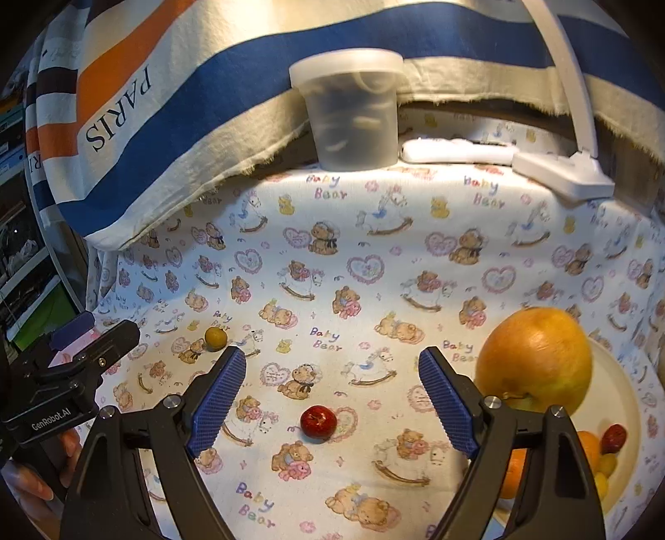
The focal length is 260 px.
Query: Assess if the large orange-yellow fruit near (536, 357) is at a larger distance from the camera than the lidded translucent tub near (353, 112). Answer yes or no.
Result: No
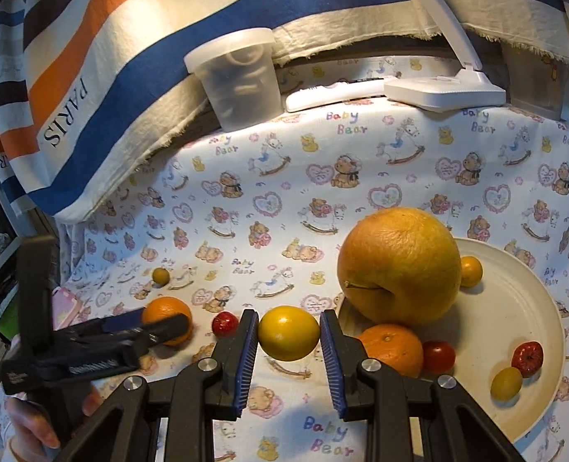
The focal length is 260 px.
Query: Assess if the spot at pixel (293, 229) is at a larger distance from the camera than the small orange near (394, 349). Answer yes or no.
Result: Yes
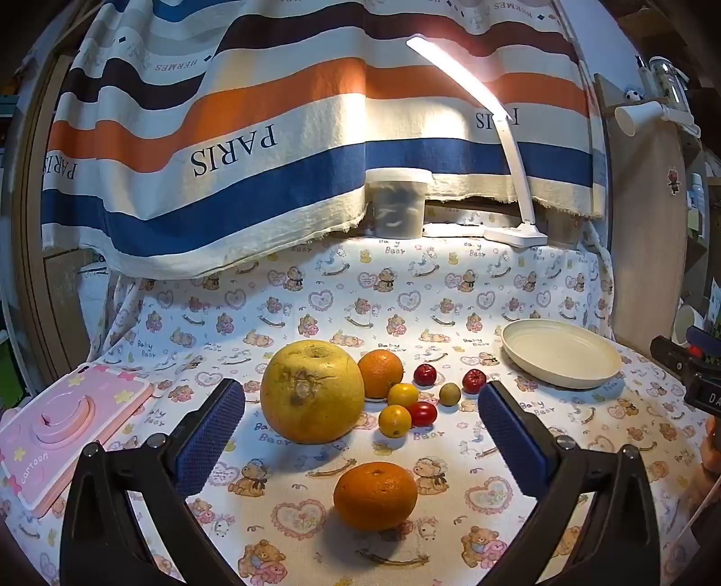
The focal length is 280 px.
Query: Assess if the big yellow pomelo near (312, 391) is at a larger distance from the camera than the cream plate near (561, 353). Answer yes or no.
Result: No
